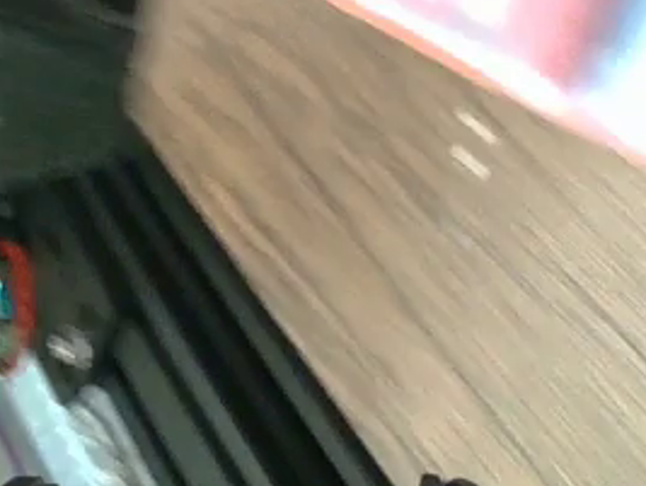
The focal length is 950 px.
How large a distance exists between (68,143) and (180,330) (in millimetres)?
228

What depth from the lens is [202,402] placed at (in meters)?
0.313

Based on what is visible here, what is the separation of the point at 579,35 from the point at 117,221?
0.664ft

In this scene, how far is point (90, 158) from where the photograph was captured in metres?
0.097

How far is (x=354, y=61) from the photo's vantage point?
0.241 meters

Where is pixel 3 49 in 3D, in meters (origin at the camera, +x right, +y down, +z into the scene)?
(-0.029, -0.018, 0.083)

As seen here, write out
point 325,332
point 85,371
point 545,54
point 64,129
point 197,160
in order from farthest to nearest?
point 85,371 → point 197,160 → point 325,332 → point 545,54 → point 64,129

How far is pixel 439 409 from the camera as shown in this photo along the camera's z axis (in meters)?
0.238

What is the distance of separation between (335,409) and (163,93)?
0.381ft

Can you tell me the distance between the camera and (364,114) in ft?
0.791

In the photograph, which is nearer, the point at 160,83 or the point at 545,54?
the point at 545,54

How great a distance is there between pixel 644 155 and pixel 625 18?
0.085ft

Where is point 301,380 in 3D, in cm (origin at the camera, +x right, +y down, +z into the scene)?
(-0.7, 4.0, 27.6)

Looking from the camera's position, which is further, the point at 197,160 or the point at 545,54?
the point at 197,160

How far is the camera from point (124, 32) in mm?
88

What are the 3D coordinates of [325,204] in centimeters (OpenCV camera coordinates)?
(0.0, -1.1, 25.7)

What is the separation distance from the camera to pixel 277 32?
0.852 feet

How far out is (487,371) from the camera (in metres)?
0.226

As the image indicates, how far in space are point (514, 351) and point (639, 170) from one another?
5.2cm

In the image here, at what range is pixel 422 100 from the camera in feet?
0.742

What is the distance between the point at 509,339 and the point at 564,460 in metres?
0.028

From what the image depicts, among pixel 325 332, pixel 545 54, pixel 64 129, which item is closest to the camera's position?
pixel 64 129

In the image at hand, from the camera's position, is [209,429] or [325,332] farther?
[209,429]
